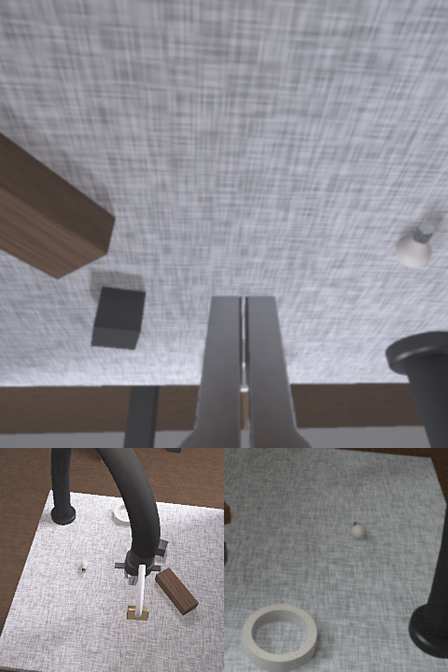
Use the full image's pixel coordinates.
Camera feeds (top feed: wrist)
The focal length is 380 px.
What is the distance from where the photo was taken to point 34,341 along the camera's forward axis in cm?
42.3

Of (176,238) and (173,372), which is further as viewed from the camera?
(173,372)

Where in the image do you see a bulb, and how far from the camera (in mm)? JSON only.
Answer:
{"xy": [416, 246], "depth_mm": 280}

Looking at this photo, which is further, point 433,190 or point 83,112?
point 433,190

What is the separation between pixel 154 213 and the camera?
0.899 feet

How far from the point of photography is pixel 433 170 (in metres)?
0.249

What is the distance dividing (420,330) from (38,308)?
413 millimetres

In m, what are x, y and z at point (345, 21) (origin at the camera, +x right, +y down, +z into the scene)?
(0.058, -0.096, 0.178)

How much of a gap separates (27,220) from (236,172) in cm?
13.0

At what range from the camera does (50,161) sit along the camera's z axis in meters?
0.237

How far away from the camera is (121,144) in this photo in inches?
9.00

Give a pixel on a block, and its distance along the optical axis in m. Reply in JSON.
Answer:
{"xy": [118, 319], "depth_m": 0.328}

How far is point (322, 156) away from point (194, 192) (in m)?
0.088

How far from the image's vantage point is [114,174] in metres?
0.246

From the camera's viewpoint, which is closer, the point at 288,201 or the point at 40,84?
the point at 40,84

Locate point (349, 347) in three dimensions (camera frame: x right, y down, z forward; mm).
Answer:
(154, 151, 458)

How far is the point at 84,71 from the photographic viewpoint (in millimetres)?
195

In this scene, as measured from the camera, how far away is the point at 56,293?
351 millimetres

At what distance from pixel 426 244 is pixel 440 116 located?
102mm
